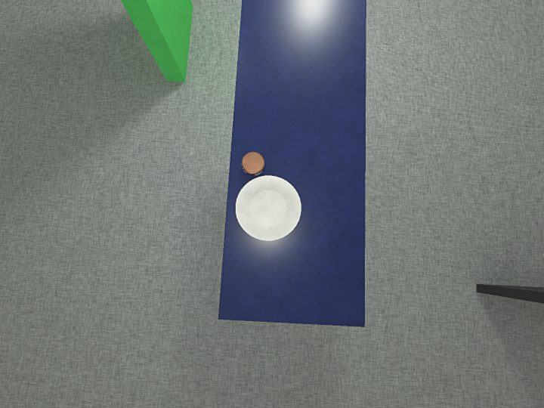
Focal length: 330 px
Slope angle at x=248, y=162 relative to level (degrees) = 0
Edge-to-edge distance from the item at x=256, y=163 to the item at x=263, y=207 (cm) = 1.3
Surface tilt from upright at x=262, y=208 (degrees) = 90
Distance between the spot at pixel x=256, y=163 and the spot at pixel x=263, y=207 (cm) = 16.3
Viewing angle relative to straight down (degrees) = 9
